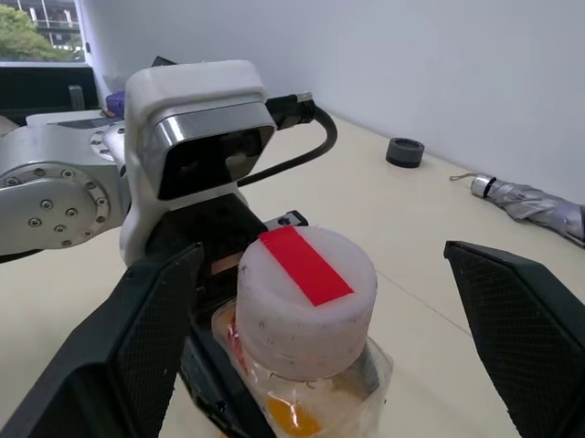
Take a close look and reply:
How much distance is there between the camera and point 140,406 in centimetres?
6.3

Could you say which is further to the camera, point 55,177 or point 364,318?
point 55,177

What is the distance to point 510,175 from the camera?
1.963 ft

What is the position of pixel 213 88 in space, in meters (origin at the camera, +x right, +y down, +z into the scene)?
(-0.024, -0.043, 0.117)

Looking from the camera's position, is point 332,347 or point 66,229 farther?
point 66,229

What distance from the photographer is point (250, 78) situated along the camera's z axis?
0.124 meters

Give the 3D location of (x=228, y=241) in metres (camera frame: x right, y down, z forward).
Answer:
(-0.025, 0.009, 0.152)

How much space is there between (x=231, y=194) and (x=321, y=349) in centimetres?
9.2

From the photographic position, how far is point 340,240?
0.115 m

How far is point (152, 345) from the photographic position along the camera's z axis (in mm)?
68

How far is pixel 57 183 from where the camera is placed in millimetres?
179

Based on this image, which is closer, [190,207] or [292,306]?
[292,306]

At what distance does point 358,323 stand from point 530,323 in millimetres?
40

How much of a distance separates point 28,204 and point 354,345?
0.562ft

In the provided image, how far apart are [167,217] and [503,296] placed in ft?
0.407

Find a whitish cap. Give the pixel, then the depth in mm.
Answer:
(307, 291), 95 mm

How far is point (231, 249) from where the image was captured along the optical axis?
15.1cm

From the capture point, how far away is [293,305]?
0.091m
